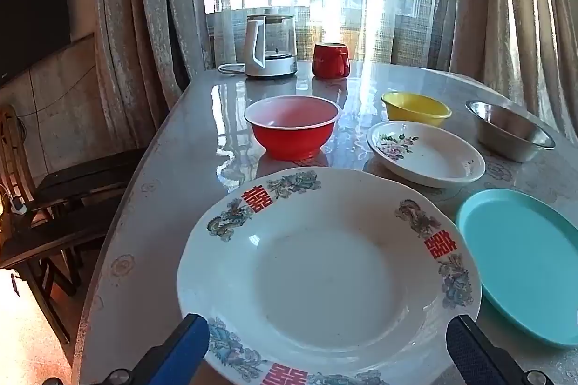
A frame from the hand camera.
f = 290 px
Operator: i need the depth for the floral plate at pixel (x=328, y=281)
A rough figure will do. Answer in a sentence.
Robot: The photo places the floral plate at pixel (x=328, y=281) at a depth of 8 inches.
Operator: Report the depth value at the teal plate at pixel (x=540, y=268). A rough figure will do. Answer in a sentence.
Robot: The teal plate at pixel (x=540, y=268) lies at roughly 9 inches from the camera.
Operator: Ignore everything else; how wide is the red plastic bowl at pixel (x=299, y=119)? A rough figure will do. Answer in a sentence.
Robot: The width across the red plastic bowl at pixel (x=299, y=119) works out to 3 inches.
